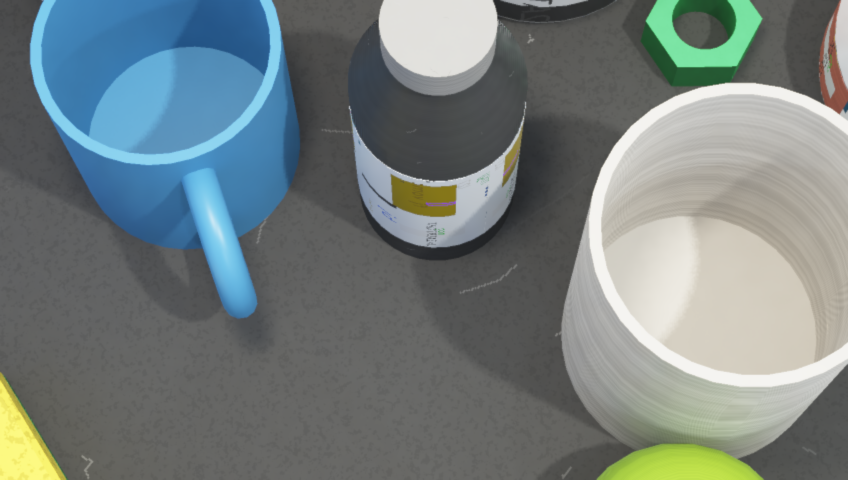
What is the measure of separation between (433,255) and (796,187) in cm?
11.6

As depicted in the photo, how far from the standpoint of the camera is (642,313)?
23.39 inches

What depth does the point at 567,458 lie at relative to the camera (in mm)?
585

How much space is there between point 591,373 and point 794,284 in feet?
0.274

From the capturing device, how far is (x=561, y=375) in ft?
1.944

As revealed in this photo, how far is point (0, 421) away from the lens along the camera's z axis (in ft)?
1.825

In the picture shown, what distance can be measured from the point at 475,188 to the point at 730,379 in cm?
10.1

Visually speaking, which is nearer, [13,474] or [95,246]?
[13,474]

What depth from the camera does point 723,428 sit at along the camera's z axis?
0.530 m

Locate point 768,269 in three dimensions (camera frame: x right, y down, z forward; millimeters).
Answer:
(108, 9, 598)

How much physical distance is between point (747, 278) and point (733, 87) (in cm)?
11.0

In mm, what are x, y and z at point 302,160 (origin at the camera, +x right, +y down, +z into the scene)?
(-39, -25, 613)

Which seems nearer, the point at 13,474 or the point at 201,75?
the point at 13,474

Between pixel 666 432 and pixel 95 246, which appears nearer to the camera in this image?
pixel 666 432

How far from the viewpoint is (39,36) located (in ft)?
1.765

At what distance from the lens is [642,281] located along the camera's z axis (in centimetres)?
59.7

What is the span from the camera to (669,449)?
54.0cm

